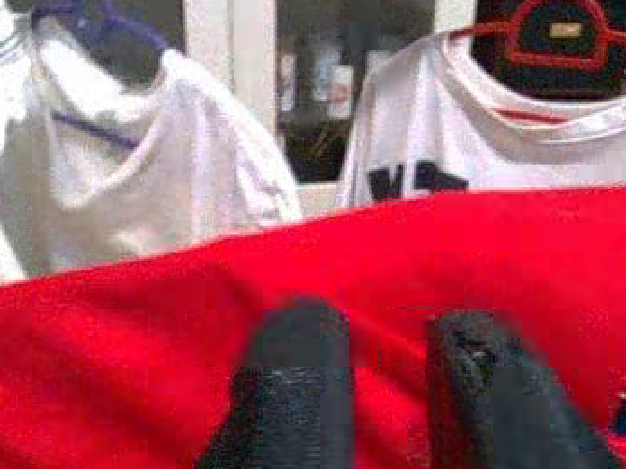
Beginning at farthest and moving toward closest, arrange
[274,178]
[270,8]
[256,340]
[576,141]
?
1. [270,8]
2. [576,141]
3. [274,178]
4. [256,340]

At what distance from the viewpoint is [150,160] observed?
48.4 centimetres

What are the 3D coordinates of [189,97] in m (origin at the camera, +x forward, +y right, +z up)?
(0.458, -0.076, 0.084)

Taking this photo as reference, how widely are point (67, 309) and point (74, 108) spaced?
1.340 feet

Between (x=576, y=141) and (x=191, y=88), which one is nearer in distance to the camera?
(x=191, y=88)

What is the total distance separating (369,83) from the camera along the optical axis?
0.687 metres

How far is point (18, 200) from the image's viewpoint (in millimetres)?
468

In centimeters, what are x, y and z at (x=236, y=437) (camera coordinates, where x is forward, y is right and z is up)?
(6.7, -0.7, -1.9)

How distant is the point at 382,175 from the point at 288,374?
2.064 feet

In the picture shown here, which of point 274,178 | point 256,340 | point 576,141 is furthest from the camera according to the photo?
point 576,141

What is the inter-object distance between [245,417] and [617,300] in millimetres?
68

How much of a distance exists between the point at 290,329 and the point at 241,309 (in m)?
0.043

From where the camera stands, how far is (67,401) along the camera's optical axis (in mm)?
142

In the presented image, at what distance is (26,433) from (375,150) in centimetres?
57.3

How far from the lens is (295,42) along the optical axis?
1064 mm

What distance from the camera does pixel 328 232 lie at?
0.122 metres

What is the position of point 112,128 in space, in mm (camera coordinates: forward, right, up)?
(503, -136, 71)

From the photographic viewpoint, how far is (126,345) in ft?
0.443

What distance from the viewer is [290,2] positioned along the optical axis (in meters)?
1.032

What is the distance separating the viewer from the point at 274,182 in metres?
0.426

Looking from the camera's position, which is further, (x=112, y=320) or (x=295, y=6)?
(x=295, y=6)

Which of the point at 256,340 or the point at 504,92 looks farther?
the point at 504,92

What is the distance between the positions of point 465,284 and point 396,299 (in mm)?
11
